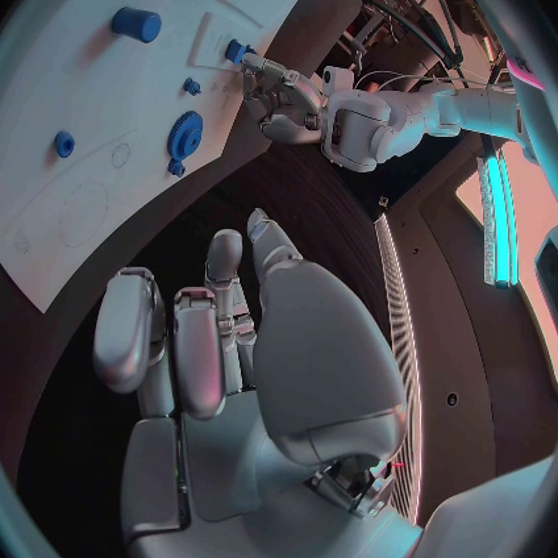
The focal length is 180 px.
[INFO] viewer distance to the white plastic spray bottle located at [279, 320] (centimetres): not in view
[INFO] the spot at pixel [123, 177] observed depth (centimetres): 13.7
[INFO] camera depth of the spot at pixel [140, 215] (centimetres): 21.8
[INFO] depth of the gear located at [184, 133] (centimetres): 17.9
